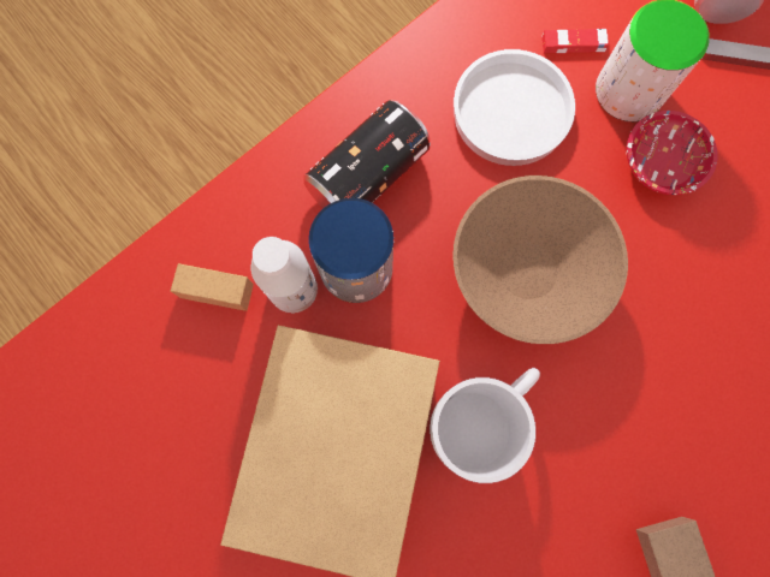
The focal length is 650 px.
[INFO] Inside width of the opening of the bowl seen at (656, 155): 8 centimeters
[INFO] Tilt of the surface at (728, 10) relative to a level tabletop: 90 degrees
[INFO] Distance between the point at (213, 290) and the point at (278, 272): 12 centimeters
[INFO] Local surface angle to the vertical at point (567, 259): 52 degrees
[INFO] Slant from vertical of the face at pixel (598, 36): 90 degrees
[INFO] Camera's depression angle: 77 degrees
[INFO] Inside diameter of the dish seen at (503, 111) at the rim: 12 centimeters
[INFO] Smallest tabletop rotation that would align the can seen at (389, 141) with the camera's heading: 46 degrees
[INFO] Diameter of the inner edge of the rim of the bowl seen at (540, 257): 16 centimeters
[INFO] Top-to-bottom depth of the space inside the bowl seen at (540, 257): 5 centimeters
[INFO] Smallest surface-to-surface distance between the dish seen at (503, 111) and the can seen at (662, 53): 3 centimeters
